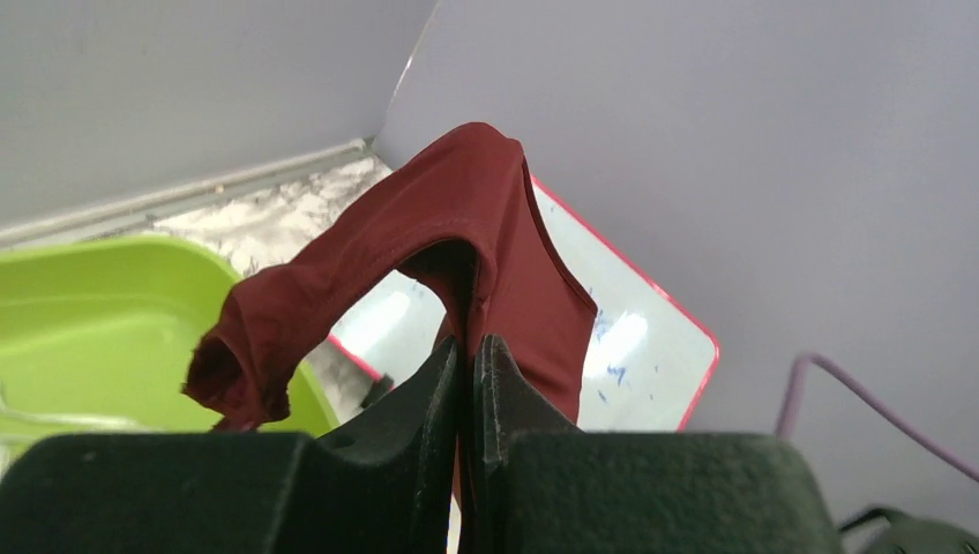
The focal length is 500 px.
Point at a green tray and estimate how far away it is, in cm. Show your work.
Pixel: (110, 302)
Edge pixels: (100, 413), (123, 238)
Size in the image = sqrt((123 - 100)**2 + (413 - 238)**2) = 177 px
Physical size ~ 13.7 cm
Depth = focal length * physical size / size in the image = 500 * 13.7 / 177 = 38.7 cm
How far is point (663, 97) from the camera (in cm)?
60.4
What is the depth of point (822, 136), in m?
0.545
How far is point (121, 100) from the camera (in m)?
0.433
